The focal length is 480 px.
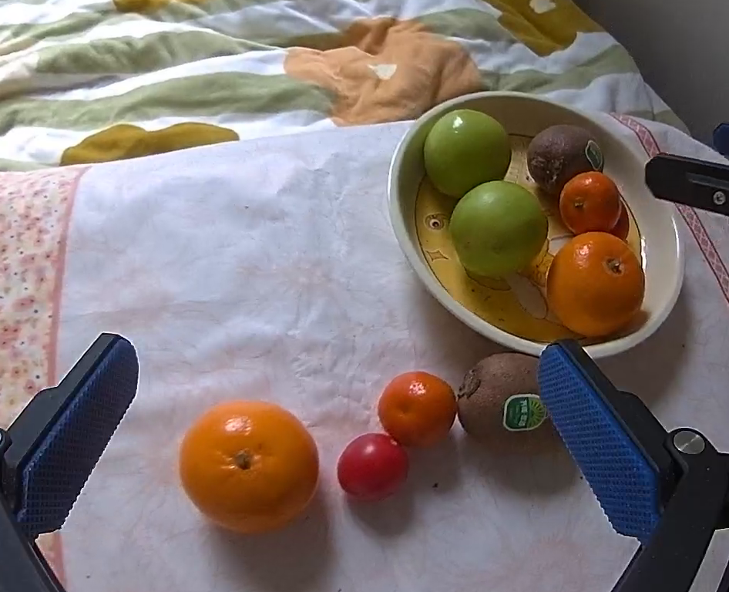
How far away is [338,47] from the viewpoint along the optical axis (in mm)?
654

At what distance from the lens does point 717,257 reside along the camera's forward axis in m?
0.30

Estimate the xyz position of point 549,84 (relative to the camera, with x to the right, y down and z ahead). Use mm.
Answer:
(286, -306, 624)

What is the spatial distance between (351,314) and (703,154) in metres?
0.34

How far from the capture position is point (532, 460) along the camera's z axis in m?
0.23

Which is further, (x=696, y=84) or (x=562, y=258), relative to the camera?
(x=696, y=84)

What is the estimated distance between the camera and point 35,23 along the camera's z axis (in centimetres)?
62.5

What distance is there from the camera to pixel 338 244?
0.928 ft

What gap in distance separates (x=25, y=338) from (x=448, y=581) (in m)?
0.27

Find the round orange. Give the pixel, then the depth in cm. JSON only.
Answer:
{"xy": [250, 465], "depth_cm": 17.9}

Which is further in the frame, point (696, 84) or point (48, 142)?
point (696, 84)

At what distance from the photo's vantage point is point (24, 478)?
0.06 m

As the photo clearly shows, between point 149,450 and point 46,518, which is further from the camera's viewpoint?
point 149,450

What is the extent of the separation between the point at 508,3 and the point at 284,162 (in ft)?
2.29

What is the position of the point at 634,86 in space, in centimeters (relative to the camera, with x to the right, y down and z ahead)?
(41.4, -29.1, 57.6)

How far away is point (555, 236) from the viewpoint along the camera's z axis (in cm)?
28.9

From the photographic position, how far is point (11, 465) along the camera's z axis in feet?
0.20

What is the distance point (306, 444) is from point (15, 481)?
0.14 metres
